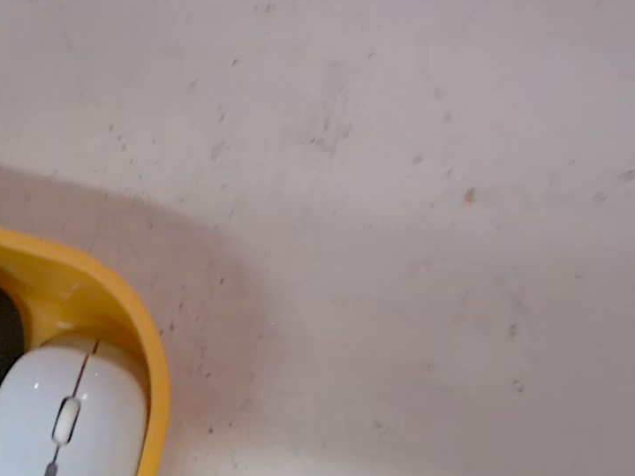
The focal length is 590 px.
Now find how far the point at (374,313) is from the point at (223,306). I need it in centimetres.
My estimate is 6.5 cm.
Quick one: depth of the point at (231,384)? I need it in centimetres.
25.3 cm.
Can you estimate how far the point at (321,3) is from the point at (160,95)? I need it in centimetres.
About 8.8 cm.
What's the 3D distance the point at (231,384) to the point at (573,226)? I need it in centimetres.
Somewhere around 16.1 cm.
